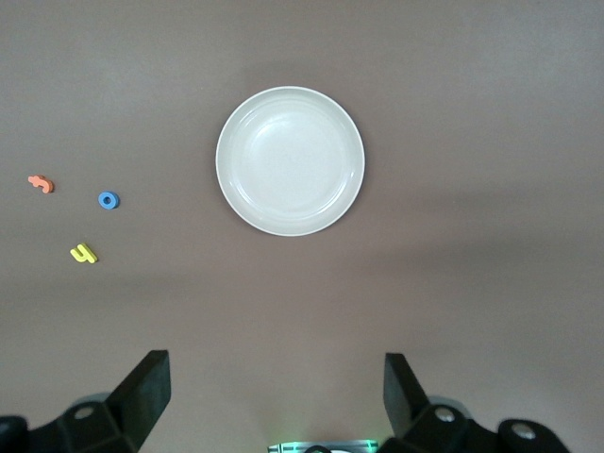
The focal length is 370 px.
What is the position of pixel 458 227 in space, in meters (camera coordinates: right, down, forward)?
(0.224, 0.000, 0.531)

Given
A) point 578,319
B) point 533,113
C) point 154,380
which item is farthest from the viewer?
point 578,319

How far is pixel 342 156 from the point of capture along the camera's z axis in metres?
0.498

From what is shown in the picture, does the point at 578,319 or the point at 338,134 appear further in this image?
the point at 578,319

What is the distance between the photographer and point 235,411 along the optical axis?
0.625 meters

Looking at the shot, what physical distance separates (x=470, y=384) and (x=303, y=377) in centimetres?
27.8

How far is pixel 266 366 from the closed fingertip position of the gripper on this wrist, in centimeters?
47.0

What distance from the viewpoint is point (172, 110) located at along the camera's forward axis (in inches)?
19.46

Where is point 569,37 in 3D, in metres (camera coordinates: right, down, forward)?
(0.339, -0.244, 0.463)

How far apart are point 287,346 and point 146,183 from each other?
331mm

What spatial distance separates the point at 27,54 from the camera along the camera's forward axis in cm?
47.7

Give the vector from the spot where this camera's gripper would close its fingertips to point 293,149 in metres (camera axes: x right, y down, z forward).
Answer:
(-0.003, -0.167, 0.337)

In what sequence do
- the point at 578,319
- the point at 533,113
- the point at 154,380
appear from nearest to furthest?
the point at 154,380, the point at 533,113, the point at 578,319

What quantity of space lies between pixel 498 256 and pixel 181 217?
0.473m

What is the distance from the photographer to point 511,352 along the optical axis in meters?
0.584

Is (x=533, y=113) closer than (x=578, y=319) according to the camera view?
Yes

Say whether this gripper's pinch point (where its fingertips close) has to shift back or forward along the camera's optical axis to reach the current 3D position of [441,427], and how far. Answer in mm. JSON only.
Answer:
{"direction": "back", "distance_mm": 65}

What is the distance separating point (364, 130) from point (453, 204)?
166 millimetres

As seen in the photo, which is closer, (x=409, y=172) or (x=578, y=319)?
(x=409, y=172)

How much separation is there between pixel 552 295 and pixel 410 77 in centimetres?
39.5

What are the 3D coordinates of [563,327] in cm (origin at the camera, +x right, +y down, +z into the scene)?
(40.9, 15.8, 57.0)

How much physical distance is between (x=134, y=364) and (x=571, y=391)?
726 mm

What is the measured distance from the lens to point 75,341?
59.4 cm

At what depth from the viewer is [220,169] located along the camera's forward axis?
492mm

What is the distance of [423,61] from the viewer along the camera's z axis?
0.473 metres

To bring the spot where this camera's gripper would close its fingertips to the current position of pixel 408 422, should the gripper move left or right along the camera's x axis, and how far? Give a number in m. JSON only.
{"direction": "right", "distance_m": 0.044}

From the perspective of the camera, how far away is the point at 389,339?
58.1 cm
